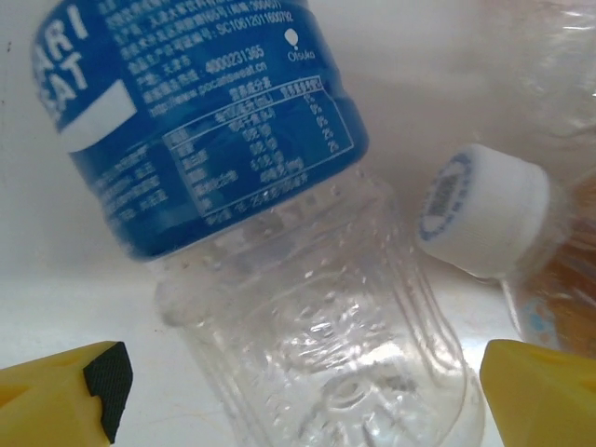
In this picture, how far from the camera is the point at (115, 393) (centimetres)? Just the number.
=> 8.9
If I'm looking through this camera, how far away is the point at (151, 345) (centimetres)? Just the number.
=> 13.2
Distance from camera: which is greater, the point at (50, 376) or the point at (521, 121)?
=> point at (521, 121)
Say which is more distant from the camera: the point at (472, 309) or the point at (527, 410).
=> point at (472, 309)
